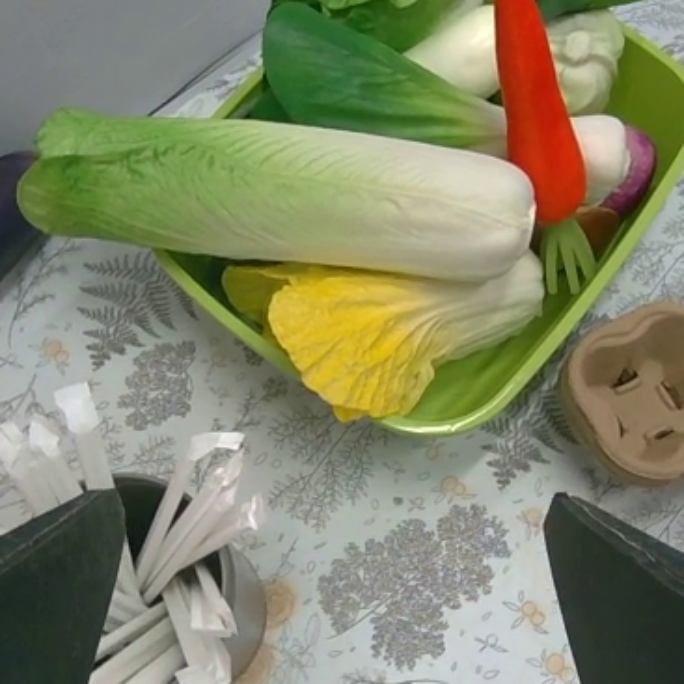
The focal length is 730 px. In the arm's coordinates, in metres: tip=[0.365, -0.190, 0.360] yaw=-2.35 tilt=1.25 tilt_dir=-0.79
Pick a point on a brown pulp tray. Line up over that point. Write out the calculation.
Brown pulp tray: at (668, 386)
Where the gripper would land: (335, 646)
Gap right in the image ≈ 0.222 m
Gap up in the image ≈ 0.163 m
Image right, in the arm's axes = (cos(yaw), sin(yaw)) = (cos(-2.35), sin(-2.35)) = (-0.703, -0.711)
Image up, in the arm's axes = (-sin(yaw), cos(yaw)) = (0.711, -0.703)
Move = gap right · image right + gap up · image up = 0.222 · (-0.703, -0.711) + 0.163 · (0.711, -0.703) = (-0.040, -0.272) m
Target = tip + move = (0.365, -0.190) + (-0.040, -0.272) = (0.325, -0.462) m
Distance to move = √((-0.040)² + (-0.272)²) = 0.275 m
Already lined up (within 0.02 m)? 0.275 ≥ 0.02, so no
